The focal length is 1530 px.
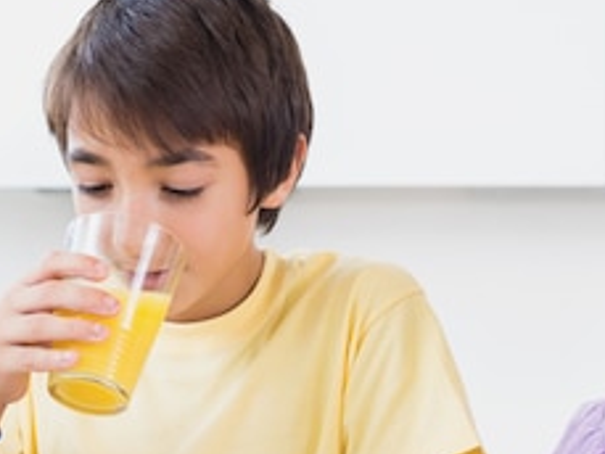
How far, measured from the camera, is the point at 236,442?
4.64 feet

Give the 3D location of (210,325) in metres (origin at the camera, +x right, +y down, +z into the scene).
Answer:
(-0.09, 0.09, 1.45)

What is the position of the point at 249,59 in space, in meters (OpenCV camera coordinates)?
(-0.05, -0.15, 1.38)

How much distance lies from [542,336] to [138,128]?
236cm

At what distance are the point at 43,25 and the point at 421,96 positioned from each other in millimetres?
865

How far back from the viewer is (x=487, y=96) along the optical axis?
10.7ft

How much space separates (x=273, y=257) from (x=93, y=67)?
0.30 meters

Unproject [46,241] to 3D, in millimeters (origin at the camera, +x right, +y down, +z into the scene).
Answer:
(-635, 35, 3778)

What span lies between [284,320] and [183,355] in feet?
0.33

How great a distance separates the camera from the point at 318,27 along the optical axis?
11.0 ft

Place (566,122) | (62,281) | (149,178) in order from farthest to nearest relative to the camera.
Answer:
(566,122), (149,178), (62,281)

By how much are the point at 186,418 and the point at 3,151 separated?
84.1 inches

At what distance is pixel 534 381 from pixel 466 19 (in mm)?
854

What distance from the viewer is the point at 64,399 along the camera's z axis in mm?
1192

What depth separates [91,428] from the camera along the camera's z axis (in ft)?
4.73

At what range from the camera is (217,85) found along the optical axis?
1.35 meters

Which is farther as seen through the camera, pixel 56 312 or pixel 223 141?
pixel 223 141

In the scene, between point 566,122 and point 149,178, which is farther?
point 566,122

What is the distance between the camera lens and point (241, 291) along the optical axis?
1472mm

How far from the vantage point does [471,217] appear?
3587 mm

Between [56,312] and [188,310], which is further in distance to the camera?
[188,310]

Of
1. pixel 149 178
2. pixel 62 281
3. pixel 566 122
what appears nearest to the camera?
pixel 62 281

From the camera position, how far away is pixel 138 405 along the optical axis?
4.76ft
